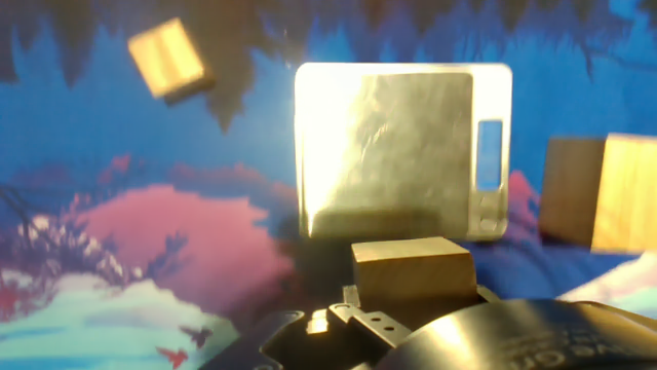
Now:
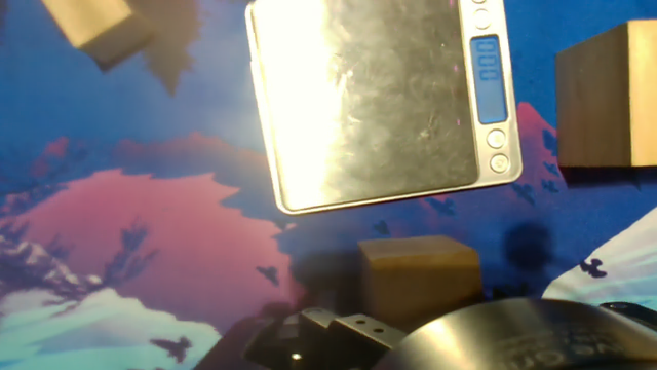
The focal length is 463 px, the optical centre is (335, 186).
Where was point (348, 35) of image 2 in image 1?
[378, 108]
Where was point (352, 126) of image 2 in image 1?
[371, 179]
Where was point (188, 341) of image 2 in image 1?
[208, 331]
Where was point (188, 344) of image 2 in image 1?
[208, 333]
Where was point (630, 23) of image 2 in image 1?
[609, 139]
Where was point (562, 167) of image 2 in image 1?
[540, 230]
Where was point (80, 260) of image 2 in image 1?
[128, 255]
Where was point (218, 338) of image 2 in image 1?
[233, 331]
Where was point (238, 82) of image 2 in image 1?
[279, 126]
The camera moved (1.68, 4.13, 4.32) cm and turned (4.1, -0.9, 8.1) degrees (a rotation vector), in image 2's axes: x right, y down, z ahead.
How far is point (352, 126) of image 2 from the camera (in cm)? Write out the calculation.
Match in image 1: (371, 179)
Lens distortion: small
With the camera's turn undone = (371, 179) rotated by (-4.1, 0.9, -8.1) degrees = (379, 207)
Disparity in y = 207 - 126 = 81 px
Pixels from centre = 207 - 186 = 21 px
Depth = (focal length * move down - pixels from centre * move ahead) / disparity = (463 * 4.13 - 21 * 4.32) / 81 = (1912.19 - 90.72) / 81 = 1821.47 / 81 = 22.5 cm
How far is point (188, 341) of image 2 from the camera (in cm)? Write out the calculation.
Match in image 1: (208, 331)
Lens distortion: small
With the camera's turn undone = (208, 331) rotated by (-4.1, 0.9, -8.1) degrees = (237, 384)
Disparity in x = 237 - 188 = 49 px
Pixels from centre = 237 - 335 = -98 px
Depth = (focal length * move right - pixels from centre * move ahead) / disparity = (463 * 1.68 - (-98) * 4.32) / 49 = (777.84 - (-423.36)) / 49 = 1201.2 / 49 = 24.5 cm
